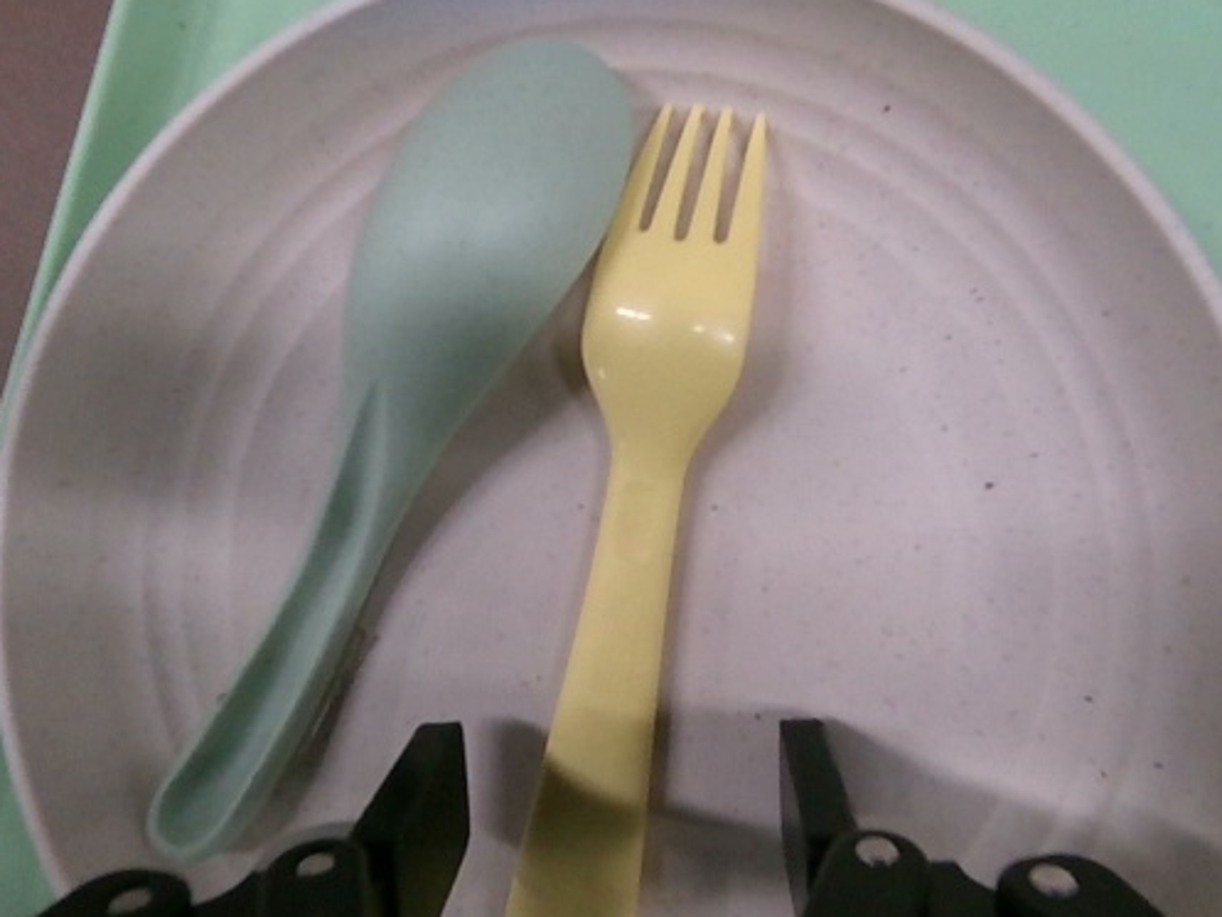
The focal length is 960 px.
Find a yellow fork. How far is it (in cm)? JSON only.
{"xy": [642, 566], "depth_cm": 15.5}
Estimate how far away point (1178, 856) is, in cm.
13.4
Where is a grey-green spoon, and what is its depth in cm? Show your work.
Position in the image: (421, 367)
Edge pixels: (168, 855), (573, 46)
Size in the image = sqrt((573 - 168)^2 + (855 - 46)^2) = 905 px
Actual size ≈ 14.8 cm
Distance from the camera = focal length * actual size / size in the image = 960 * 14.8 / 905 = 15.7 cm
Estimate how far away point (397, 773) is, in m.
0.140
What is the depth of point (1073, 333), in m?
0.144
